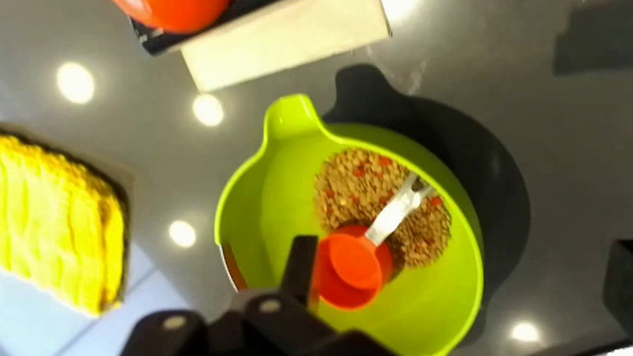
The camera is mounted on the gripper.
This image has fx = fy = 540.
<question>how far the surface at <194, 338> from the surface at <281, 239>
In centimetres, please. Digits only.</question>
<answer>33.1</answer>
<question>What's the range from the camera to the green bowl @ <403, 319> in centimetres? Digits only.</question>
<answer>41.2</answer>
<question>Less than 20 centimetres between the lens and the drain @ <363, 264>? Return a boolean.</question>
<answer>Drain not visible</answer>
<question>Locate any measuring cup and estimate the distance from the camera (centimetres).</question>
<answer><355, 264>, 43.0 centimetres</answer>
